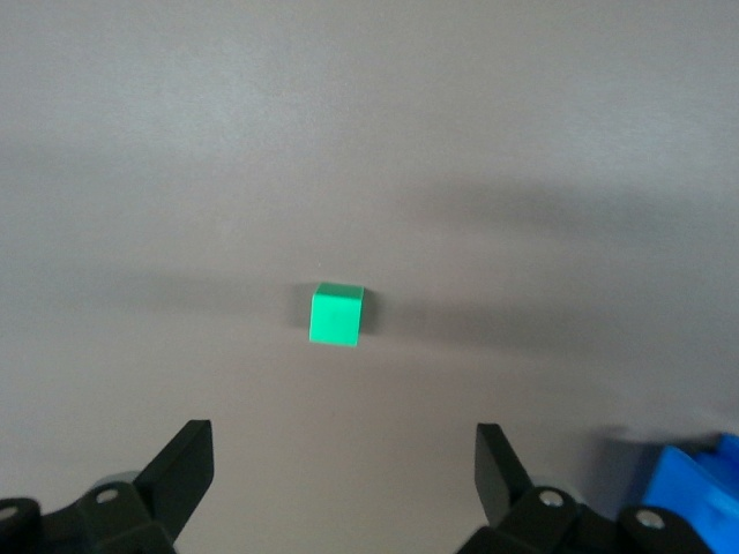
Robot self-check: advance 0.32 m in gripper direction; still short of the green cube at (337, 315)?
no
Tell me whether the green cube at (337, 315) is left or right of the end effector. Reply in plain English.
The lateral correction needed for the green cube at (337, 315) is to the left.
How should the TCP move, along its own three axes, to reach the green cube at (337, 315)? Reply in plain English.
Using the gripper's own axes, the move from the fingertips to the green cube at (337, 315) is 0.015 m left, 0.024 m up and 0.158 m forward.
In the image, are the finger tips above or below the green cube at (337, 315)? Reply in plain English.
In the image, the finger tips are below the green cube at (337, 315).
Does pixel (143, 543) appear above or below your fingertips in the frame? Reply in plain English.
Pixel (143, 543) appears below the fingertips in the frame.
